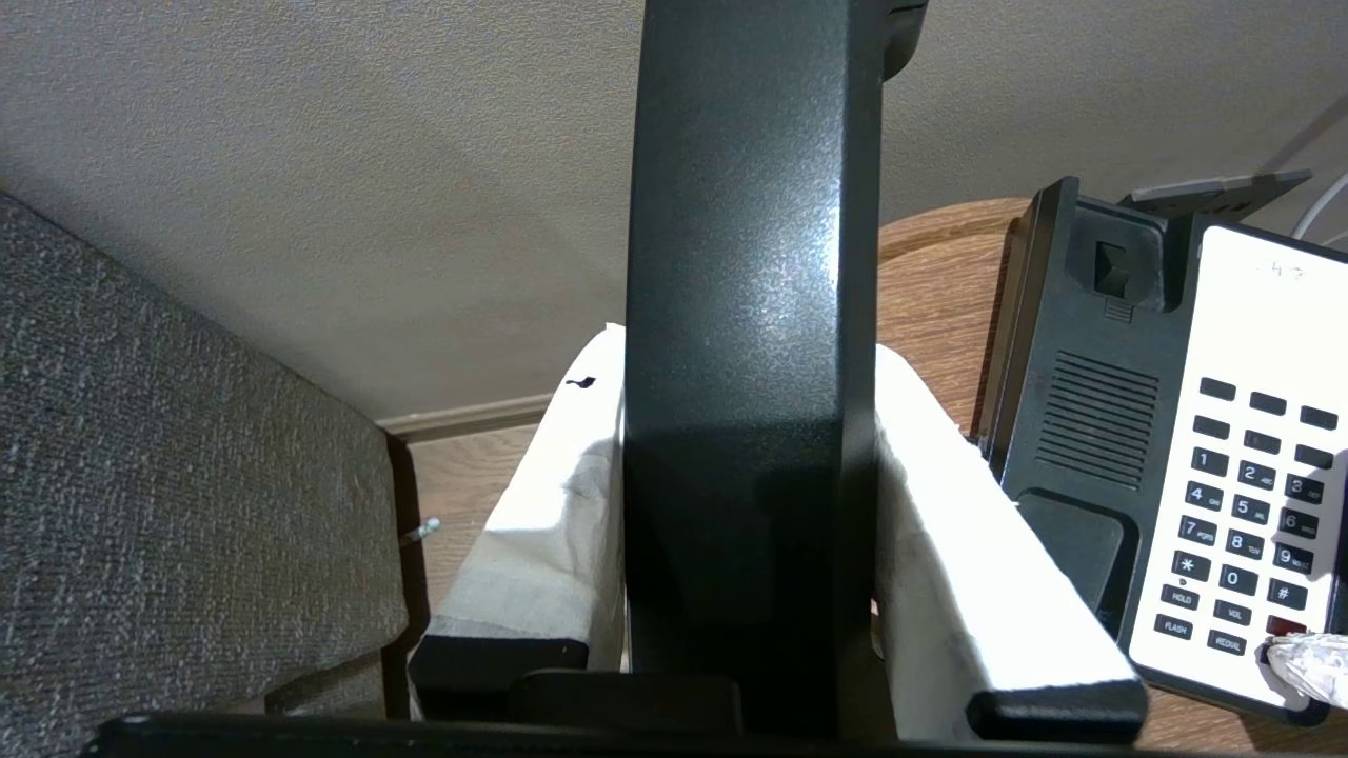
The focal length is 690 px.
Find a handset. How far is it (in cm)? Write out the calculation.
Position in the image: (748, 348)
Opposite edges: (628, 347), (873, 369)
Apparent size = √((873 - 628)² + (369 - 347)²) = 246 px
Real size ≈ 3.3 cm
Depth = focal length · real size / apparent size = 690 · 3.3 / 246 = 9.3 cm
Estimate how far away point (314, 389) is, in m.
0.638
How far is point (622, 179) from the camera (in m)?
0.446
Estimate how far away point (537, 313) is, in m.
0.627
